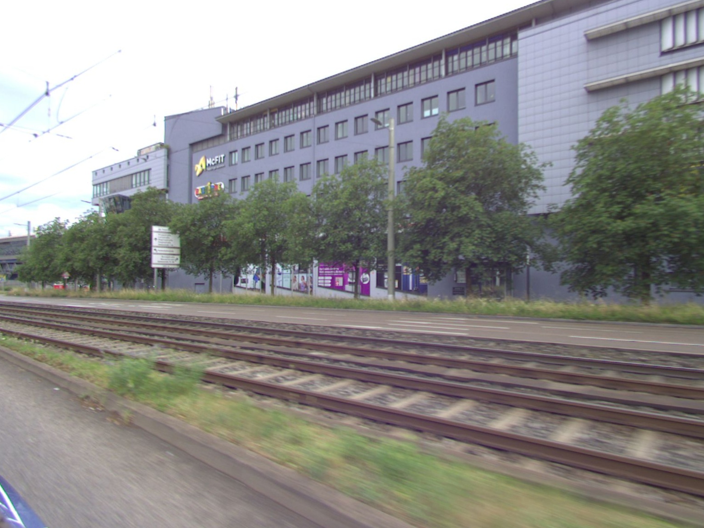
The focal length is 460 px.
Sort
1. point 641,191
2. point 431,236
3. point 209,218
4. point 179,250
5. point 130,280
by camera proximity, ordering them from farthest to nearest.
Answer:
point 130,280
point 179,250
point 209,218
point 431,236
point 641,191

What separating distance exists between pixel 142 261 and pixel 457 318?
115 ft

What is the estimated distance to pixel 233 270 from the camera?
4080 centimetres

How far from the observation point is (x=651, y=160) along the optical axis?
18219mm

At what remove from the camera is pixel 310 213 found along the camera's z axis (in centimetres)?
3221

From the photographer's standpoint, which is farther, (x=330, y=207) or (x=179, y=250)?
(x=179, y=250)

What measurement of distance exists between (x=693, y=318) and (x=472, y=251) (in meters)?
8.96

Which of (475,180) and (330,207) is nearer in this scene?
(475,180)

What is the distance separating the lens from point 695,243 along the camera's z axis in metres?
16.5

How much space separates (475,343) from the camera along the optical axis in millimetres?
10010

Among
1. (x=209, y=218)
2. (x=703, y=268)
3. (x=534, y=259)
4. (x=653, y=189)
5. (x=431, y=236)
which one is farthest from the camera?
(x=209, y=218)

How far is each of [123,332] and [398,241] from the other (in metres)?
18.6

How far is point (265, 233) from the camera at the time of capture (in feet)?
122

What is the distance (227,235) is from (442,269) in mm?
21997

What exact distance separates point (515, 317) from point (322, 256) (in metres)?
17.4

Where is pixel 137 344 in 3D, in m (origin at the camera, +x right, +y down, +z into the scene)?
(-5.29, 1.95, 11.44)

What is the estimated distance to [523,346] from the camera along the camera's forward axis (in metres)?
9.36

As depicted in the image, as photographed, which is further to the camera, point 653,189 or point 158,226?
point 158,226

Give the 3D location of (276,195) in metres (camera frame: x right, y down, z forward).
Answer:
(-5.93, -5.27, 36.19)

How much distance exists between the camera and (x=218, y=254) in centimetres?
4103

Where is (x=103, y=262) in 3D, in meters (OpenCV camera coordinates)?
(-27.40, -0.18, 51.24)

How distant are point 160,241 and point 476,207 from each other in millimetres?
30656

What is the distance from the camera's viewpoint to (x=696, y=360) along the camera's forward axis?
24.7ft
